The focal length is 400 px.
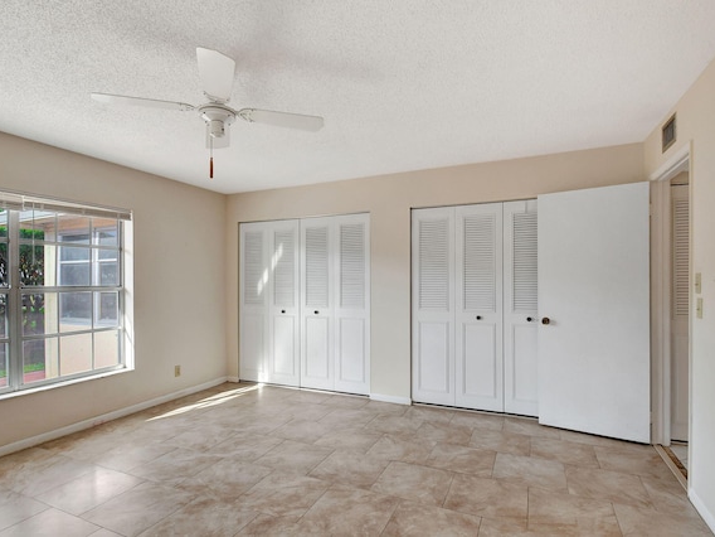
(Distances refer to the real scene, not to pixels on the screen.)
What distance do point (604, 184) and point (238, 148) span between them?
3.15 metres

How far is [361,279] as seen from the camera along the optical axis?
443cm

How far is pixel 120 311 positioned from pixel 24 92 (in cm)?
223

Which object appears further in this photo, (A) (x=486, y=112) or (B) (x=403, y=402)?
(B) (x=403, y=402)

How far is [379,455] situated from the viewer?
2975mm

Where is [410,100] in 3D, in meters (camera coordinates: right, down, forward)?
(0.34, -1.05, 2.50)

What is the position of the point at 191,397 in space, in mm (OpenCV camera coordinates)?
(-1859, 1450, 4470)

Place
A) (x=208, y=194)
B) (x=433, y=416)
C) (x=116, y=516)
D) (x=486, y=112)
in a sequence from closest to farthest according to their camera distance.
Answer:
(x=116, y=516) → (x=486, y=112) → (x=433, y=416) → (x=208, y=194)

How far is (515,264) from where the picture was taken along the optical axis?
3749mm

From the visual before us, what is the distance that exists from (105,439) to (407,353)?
280 centimetres

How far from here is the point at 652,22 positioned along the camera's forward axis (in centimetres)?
175

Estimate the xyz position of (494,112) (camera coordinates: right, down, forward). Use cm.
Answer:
(92, -105, 270)

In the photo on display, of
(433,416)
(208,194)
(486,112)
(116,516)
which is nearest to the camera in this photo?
(116,516)

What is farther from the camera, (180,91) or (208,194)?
(208,194)

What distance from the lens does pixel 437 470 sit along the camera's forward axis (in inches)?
108

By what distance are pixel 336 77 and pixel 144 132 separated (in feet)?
5.57

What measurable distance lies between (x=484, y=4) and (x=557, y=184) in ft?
7.77

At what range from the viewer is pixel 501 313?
380 centimetres

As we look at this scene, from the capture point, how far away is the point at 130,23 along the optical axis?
68.3 inches

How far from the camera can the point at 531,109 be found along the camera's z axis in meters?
2.65

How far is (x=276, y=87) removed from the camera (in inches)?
91.2

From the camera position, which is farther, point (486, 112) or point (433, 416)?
point (433, 416)

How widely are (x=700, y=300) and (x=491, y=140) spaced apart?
5.88 feet
